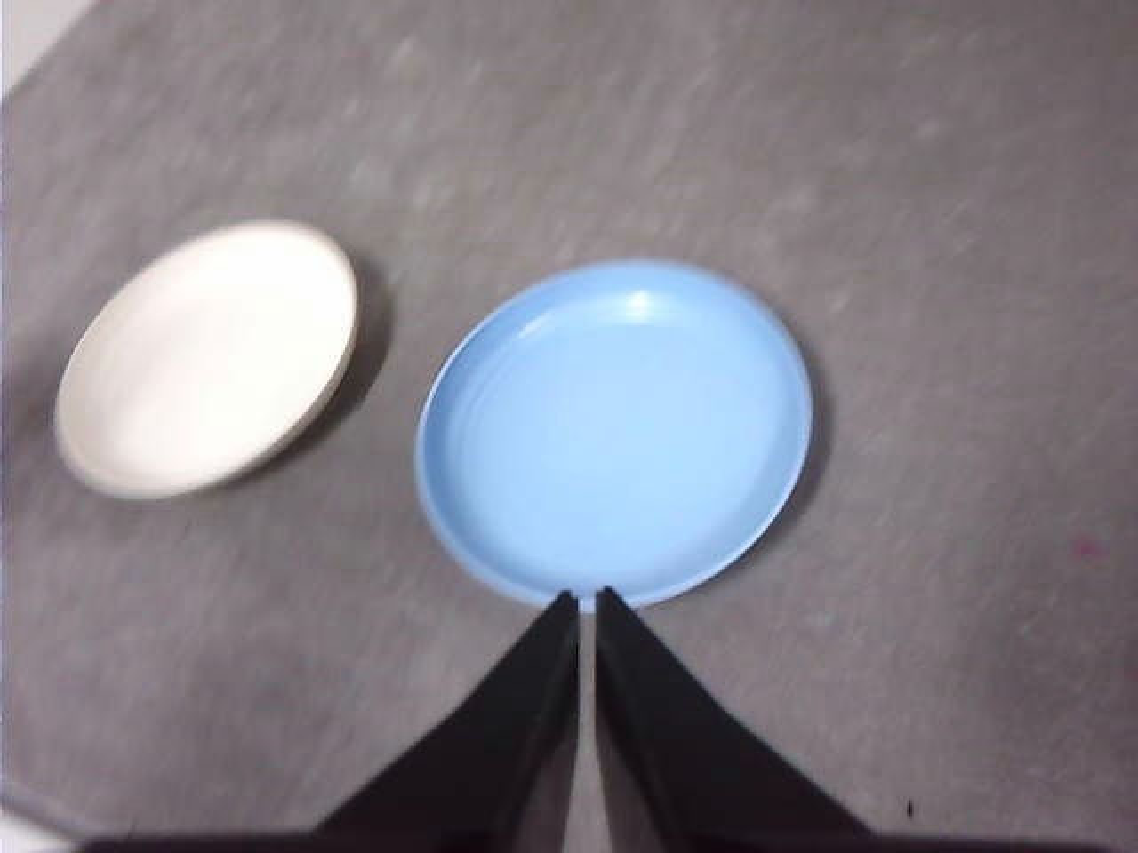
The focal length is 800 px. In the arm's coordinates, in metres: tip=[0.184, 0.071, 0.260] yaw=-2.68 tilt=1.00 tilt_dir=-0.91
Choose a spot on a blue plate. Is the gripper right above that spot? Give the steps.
Blue plate: pixel (617, 432)
Going straight down, the gripper lands at: (759, 834)
Offset right in the image ≈ -0.048 m
Offset up in the image ≈ 0.186 m
Image right, in the arm's axes = (cos(yaw), sin(yaw)) = (cos(-2.68), sin(-2.68)) = (-0.895, -0.445)
Image up, in the arm's axes = (-sin(yaw), cos(yaw)) = (0.445, -0.895)
Move = offset right · image right + offset up · image up = -0.048 · (-0.895, -0.445) + 0.186 · (0.445, -0.895) = (0.126, -0.145) m
New position = tip + move = (0.184, 0.071) + (0.126, -0.145) = (0.310, -0.074) m
Distance to move = √(0.126² + (-0.145)²) = 0.192 m
Lined up (within 0.02 m)? 0.192 ≥ 0.02, so no
